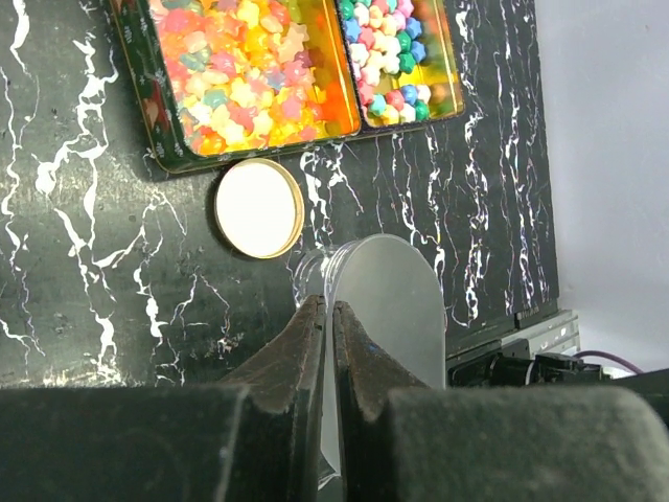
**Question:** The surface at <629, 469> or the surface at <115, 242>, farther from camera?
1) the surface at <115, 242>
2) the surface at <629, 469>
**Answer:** 1

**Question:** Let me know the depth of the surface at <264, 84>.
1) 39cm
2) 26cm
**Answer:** 1

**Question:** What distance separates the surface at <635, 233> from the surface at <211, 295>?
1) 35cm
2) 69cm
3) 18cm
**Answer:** 2

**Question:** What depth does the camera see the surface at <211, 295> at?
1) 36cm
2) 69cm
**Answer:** 1

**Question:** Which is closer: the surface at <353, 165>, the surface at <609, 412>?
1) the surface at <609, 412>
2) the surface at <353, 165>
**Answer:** 1

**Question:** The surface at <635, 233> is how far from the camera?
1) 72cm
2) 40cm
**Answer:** 1

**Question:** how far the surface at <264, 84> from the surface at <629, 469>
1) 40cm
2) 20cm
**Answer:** 1

